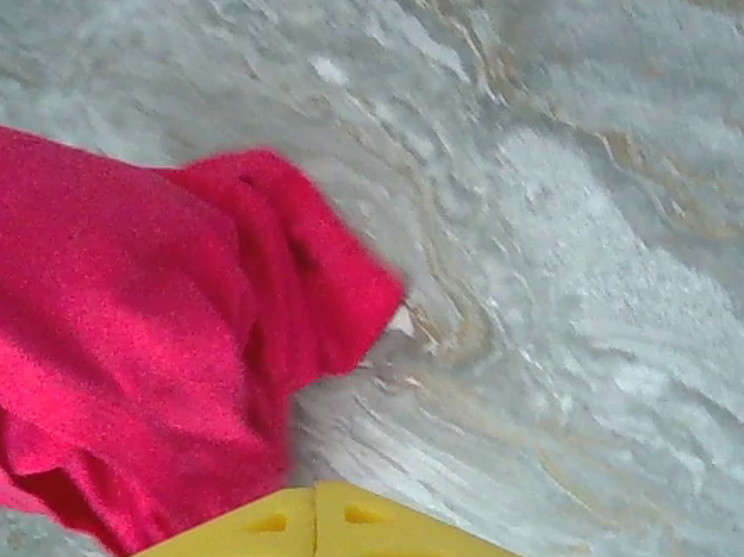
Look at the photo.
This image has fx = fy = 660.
(1) Which one's nearer to the gripper jaws — the small white tag at column 400, row 320 or the t-shirt at column 19, row 303?
Solution: the t-shirt
